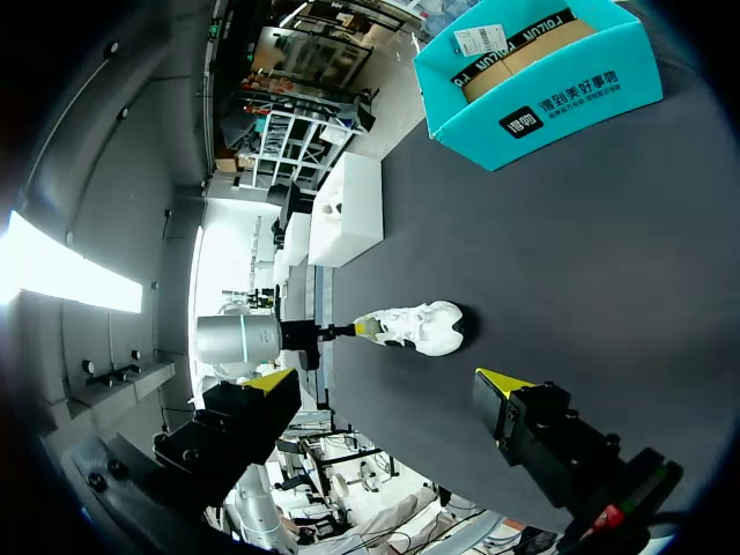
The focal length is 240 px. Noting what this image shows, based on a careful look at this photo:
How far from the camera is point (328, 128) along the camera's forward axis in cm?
293.7

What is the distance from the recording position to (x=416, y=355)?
1.840ft

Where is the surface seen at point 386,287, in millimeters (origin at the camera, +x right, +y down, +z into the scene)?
(-2, 8, 700)

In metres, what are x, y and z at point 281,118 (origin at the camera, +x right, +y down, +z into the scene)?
(-1.505, -2.360, 2.617)

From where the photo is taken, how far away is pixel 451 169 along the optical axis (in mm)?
493

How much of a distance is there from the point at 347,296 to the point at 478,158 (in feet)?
2.378

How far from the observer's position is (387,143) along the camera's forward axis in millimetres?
2412

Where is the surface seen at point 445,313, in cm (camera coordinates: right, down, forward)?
(10.5, 5.3, 42.8)

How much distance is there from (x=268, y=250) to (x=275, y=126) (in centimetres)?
243.8

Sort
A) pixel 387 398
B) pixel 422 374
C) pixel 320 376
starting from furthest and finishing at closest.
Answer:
pixel 320 376 > pixel 387 398 > pixel 422 374

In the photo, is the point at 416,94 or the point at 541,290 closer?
the point at 541,290

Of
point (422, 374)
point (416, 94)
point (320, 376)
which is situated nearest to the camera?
point (422, 374)

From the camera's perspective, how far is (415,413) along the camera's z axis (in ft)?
1.779

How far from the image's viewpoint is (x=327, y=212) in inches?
38.45

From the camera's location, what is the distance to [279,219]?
4389 millimetres

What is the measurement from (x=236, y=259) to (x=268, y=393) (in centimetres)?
505.7

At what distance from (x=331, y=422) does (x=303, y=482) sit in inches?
118.47

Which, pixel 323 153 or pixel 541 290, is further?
pixel 323 153

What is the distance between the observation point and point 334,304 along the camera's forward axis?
3.520ft

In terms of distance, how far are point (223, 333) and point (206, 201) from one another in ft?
17.445

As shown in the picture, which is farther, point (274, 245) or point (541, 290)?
point (274, 245)

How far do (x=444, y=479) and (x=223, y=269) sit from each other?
16.334 ft

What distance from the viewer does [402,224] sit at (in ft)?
2.129
